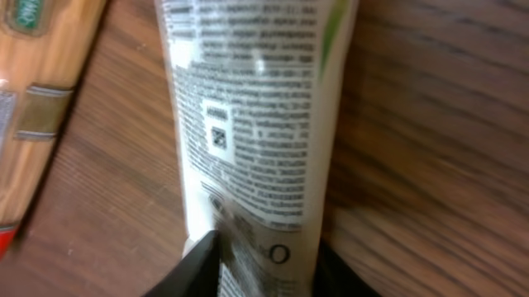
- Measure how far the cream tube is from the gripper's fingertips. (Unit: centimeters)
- 5.3 centimeters.
